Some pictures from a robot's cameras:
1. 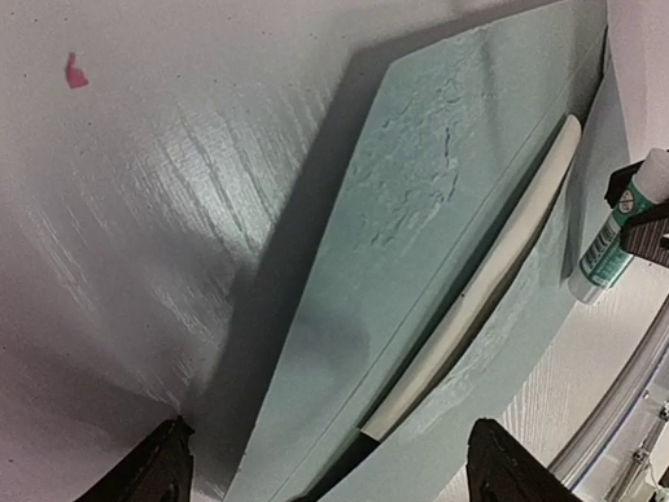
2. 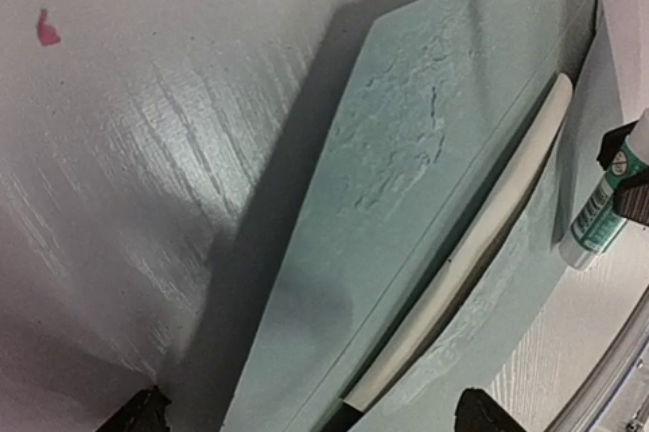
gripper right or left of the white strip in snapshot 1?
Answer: left
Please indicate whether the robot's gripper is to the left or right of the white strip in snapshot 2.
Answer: left
